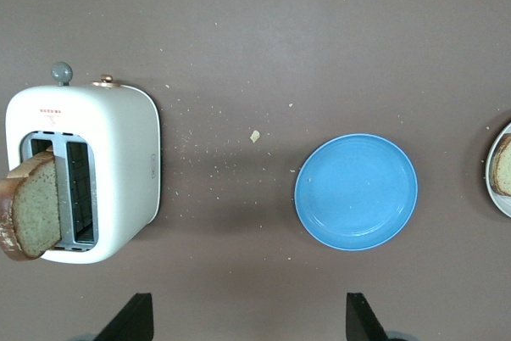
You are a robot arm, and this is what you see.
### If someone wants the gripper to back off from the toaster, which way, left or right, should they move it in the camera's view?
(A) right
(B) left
(A)

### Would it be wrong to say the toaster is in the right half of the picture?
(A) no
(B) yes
(B)

